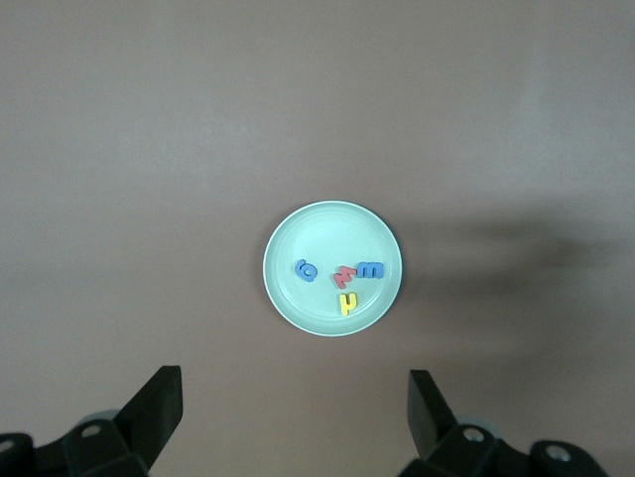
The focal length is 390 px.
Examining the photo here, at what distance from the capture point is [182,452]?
2.053 ft

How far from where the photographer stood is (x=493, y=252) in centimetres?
57.6

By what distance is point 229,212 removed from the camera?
0.565 metres

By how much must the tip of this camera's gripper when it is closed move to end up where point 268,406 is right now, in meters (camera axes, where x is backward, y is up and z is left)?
(-0.449, -0.200, 0.073)

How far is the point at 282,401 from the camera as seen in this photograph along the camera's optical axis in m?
0.612

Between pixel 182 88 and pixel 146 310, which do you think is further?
pixel 146 310

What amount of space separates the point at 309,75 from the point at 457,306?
0.405 meters

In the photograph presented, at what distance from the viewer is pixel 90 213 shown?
0.565 meters

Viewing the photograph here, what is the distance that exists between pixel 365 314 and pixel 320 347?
90 mm

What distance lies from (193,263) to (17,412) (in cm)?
38.4

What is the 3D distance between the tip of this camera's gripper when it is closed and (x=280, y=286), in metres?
0.412

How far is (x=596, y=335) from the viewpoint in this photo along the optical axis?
597 mm

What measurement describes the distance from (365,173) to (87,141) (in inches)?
15.85

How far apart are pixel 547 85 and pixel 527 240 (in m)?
0.222

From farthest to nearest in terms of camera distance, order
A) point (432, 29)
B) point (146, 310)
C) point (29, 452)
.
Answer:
point (146, 310) → point (432, 29) → point (29, 452)

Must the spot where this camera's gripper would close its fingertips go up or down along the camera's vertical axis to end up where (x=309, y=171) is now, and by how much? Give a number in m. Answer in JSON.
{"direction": "up", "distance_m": 0.165}

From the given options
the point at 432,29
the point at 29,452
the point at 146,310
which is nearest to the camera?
the point at 29,452

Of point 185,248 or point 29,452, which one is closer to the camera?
point 29,452

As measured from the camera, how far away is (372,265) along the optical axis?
22.36 inches

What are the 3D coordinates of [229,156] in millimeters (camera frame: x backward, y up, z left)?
(-553, 124, 131)

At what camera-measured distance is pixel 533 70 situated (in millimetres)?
536

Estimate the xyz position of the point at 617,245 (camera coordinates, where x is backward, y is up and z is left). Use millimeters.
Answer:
(-574, -5, -448)

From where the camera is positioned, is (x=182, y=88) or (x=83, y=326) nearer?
(x=182, y=88)

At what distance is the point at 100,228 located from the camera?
56.8 cm

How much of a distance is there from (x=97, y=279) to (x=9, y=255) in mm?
135

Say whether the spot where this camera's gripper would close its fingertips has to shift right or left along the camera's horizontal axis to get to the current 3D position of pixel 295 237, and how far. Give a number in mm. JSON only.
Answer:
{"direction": "left", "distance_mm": 27}

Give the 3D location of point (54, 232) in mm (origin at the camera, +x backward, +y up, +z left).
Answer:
(-569, 16, 398)
